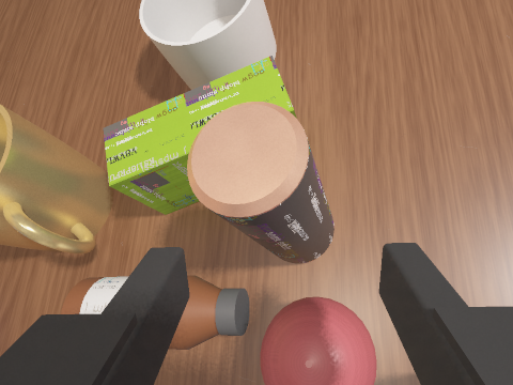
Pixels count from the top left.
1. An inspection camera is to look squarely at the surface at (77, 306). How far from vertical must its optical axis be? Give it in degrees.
6
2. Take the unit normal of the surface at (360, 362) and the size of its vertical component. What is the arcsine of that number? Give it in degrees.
41
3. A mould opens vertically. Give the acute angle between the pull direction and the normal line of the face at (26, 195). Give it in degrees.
89
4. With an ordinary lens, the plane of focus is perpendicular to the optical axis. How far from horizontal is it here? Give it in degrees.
27
